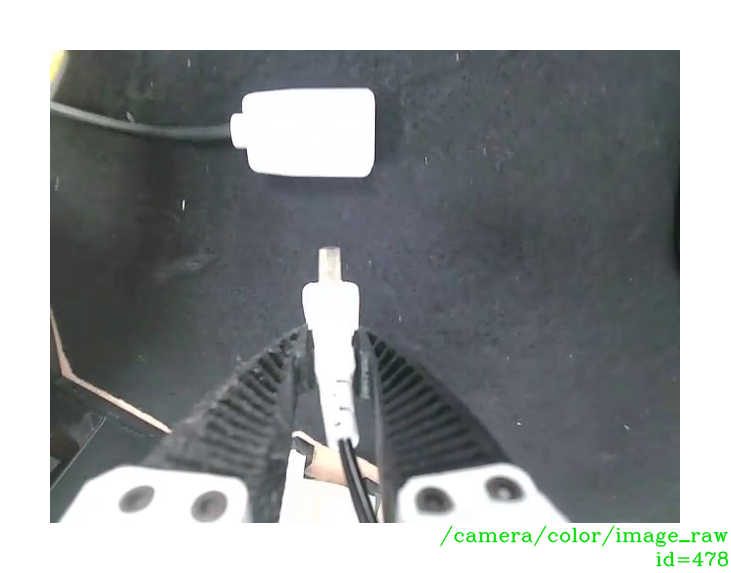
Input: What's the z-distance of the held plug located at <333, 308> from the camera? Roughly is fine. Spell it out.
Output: One hundred twenty-nine millimetres
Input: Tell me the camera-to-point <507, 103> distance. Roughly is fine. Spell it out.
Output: One hundred seventy-three millimetres
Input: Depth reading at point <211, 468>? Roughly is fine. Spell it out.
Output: Eighty millimetres
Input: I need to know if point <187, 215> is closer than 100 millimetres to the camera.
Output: No
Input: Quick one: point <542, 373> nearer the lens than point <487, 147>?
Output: No
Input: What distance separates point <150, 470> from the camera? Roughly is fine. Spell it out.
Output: Seventy-eight millimetres
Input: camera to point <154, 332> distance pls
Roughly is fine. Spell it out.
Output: Two hundred thirty millimetres
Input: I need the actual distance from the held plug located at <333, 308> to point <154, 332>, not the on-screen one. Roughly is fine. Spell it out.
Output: One hundred forty-two millimetres
